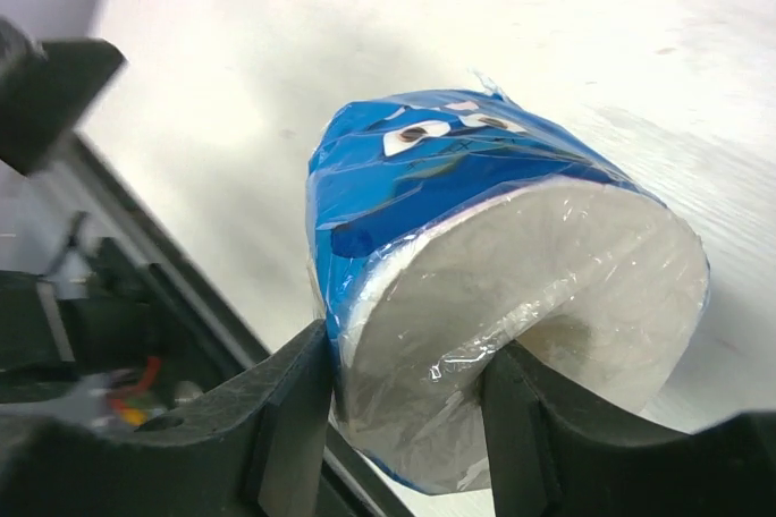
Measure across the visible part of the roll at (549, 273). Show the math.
Physical span ≈ 9.9 cm
Endpoints: (324, 310), (702, 248)
Span in the image = √((702 - 324)² + (310 - 248)²) = 383 px
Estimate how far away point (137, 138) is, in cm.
42.8
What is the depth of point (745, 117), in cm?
21.6
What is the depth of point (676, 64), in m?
0.23
